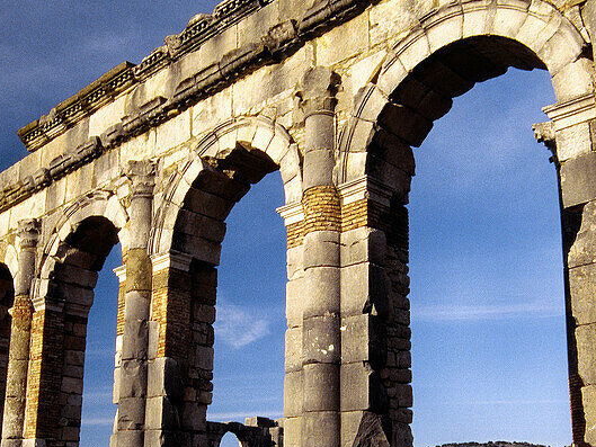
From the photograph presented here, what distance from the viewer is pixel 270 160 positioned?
10.1 metres

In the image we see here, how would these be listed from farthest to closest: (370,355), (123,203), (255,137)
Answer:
(123,203) > (255,137) > (370,355)

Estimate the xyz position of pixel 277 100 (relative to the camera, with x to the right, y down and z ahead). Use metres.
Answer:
(-0.26, -1.47, 9.65)

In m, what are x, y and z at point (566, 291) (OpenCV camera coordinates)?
(3.55, 0.91, 10.50)

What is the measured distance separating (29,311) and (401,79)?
24.8ft

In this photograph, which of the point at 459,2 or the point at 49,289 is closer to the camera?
the point at 459,2

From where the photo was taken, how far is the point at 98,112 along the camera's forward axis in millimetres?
12832

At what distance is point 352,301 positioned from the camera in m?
7.84

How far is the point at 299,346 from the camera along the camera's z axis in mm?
8001

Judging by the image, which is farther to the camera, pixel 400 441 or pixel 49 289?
pixel 49 289

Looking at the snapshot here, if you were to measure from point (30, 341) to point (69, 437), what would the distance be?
66.4 inches

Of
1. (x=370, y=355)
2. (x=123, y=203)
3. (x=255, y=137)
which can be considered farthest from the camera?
(x=123, y=203)

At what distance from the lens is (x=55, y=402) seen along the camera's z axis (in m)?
11.8

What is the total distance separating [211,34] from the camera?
36.1 ft

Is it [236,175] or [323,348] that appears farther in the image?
[236,175]

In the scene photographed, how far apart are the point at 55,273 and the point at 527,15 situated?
27.3 ft

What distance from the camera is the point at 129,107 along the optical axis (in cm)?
1212

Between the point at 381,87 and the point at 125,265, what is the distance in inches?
181

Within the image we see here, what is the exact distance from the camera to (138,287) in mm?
10605

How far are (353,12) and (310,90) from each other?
986 millimetres

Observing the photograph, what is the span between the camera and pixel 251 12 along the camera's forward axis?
10461 millimetres

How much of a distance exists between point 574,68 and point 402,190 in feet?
7.59

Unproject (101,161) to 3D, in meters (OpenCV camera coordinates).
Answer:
(-3.12, -0.97, 12.43)
